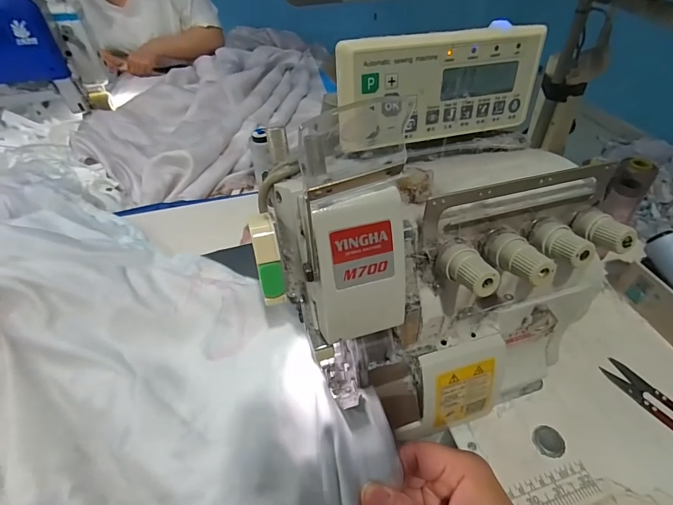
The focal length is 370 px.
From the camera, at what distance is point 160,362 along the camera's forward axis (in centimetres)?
27.0

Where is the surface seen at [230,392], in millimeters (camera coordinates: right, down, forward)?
(-71, 94, 251)

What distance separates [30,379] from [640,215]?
7.029 feet

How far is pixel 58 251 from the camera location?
17.23 inches

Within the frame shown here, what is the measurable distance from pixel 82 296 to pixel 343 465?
0.734ft

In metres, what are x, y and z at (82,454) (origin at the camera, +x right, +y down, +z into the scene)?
(-0.169, 0.134, 0.252)

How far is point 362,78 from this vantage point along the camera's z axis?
0.779ft

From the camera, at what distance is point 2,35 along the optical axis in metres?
0.695

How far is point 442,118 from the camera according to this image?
0.269 metres

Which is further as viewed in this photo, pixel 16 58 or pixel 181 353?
pixel 16 58

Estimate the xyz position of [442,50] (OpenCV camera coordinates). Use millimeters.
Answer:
(69, -132, 241)

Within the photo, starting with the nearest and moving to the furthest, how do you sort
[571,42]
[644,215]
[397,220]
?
[397,220] → [571,42] → [644,215]

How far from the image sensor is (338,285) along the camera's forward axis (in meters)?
0.192

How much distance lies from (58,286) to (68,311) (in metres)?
0.021

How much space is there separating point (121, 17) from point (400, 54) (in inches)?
51.23

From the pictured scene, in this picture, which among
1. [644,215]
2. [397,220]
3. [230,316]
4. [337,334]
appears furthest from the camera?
[644,215]

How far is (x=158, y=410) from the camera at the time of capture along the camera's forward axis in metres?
0.240

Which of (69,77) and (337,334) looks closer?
(337,334)

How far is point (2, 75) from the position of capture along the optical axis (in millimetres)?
748

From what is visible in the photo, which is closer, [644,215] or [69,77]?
[69,77]

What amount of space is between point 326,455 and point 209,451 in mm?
71

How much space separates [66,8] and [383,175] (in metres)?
0.969

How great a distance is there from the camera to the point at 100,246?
467 mm
